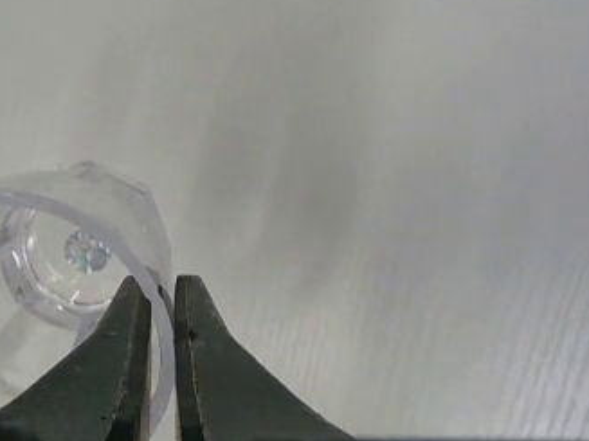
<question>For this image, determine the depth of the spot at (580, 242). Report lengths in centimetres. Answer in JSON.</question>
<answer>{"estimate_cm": 26.6}</answer>
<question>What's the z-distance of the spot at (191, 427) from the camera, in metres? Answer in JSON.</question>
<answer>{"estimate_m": 0.076}</answer>
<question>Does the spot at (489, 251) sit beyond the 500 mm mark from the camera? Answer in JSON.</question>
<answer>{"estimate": false}</answer>
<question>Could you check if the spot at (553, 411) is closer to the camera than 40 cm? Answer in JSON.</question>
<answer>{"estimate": true}</answer>
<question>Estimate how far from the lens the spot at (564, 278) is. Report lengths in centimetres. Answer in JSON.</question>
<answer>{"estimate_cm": 26.6}</answer>
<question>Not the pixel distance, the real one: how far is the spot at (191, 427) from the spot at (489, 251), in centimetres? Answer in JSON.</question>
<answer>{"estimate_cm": 21.1}</answer>
